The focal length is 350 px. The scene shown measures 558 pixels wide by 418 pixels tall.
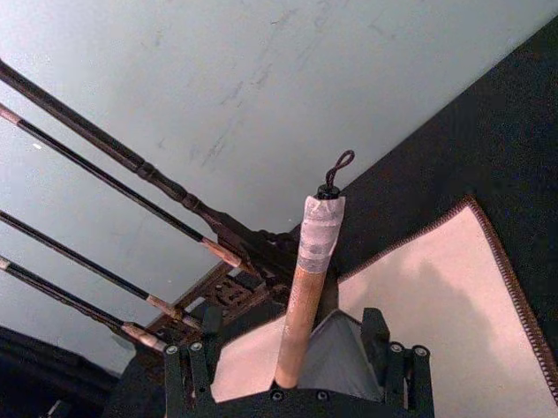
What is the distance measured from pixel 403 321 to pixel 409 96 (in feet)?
0.80

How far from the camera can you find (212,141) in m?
0.45

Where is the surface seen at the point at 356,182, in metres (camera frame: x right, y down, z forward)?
(0.096, -0.034, 0.434)

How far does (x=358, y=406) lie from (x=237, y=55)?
359 millimetres

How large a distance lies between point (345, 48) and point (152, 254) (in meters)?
0.47

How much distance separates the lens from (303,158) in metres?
0.44

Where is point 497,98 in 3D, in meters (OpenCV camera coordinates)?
(0.192, -0.097, 0.303)

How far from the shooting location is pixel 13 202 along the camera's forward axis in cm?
58.4

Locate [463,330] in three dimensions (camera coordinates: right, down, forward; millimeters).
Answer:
(110, 72, 206)

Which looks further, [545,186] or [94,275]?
[94,275]

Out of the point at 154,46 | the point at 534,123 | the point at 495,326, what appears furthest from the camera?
the point at 154,46

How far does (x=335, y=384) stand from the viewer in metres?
0.20

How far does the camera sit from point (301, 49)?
0.36 meters

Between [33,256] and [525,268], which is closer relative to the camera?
[525,268]

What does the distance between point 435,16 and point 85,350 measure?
1083 mm

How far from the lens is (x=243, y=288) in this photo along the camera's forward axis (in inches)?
13.28

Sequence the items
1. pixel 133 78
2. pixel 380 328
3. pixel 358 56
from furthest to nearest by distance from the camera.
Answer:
pixel 133 78 → pixel 358 56 → pixel 380 328

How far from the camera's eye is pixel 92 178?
522 mm

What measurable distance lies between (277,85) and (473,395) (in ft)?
1.08

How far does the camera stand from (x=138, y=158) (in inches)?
10.30

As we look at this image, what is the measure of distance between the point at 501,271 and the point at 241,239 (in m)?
0.18

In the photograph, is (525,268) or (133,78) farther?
(133,78)

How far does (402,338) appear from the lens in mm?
239
